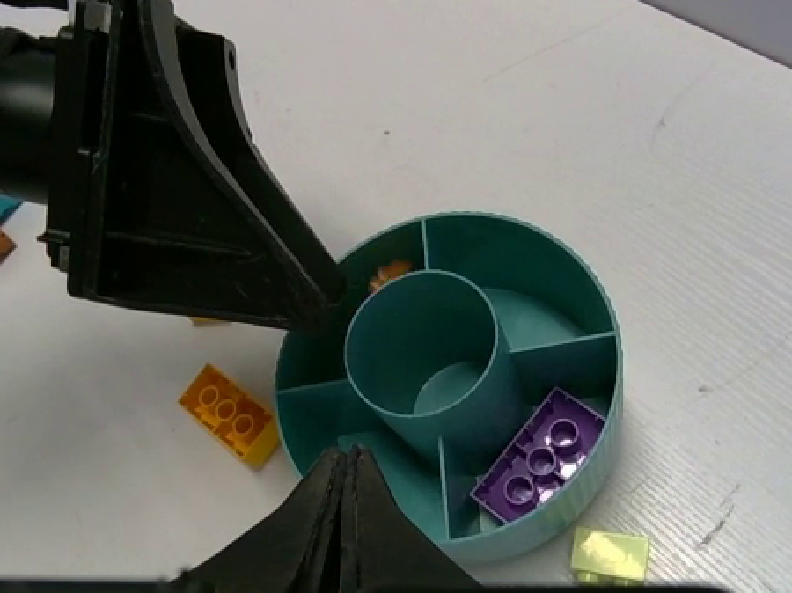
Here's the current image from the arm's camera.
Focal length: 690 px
width across the orange lego near (213, 400)	31 millimeters.
more distant: the orange lego near (213, 400) or the purple lego near (550, 447)	The orange lego.
depth of the teal bowl	352 millimeters.
